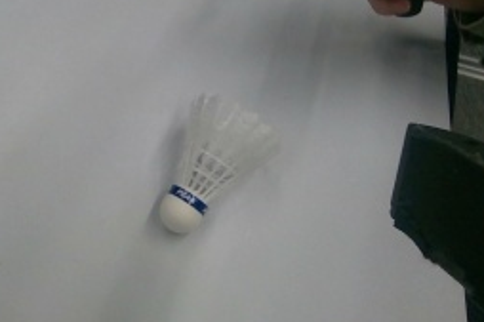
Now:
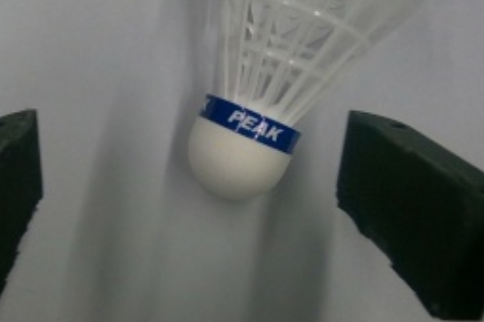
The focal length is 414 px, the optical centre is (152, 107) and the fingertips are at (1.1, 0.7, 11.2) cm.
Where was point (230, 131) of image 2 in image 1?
[179, 199]
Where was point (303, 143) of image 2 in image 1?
[210, 217]
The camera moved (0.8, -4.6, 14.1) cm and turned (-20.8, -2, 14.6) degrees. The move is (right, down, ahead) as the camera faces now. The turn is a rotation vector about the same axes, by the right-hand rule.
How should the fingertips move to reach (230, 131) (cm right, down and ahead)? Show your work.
Same point in image 1: (179, 199)
Lens distortion: small
With the camera's turn undone = (179, 199) rotated by (20.8, 2, -14.6) degrees = (196, 37)
Parallax in y = 37 - 131 = -94 px
Pixels from centre = 37 - 107 = -70 px
Depth = (focal length * move down - pixels from centre * move ahead) / parallax = (414 * (-4.6) - (-70) * 14.1) / (-94) = (-1904.4 - (-987)) / (-94) = -917.4 / (-94) = 9.8 cm
Right of the camera = (x - centre x) * depth / focal length = (230 - 152) * 9.8 / 414 = 1.8 cm
Down from the camera = (y - centre y) * depth / focal length = (131 - 107) * 9.8 / 414 = 0.6 cm
Offset = (right, down, depth) - fingertips = (1.8, 0.6, 9.8) - (1.1, 0.7, 11.2) = (0.7, -0.1, -1.4) cm
Is that point where the fingertips would close? yes
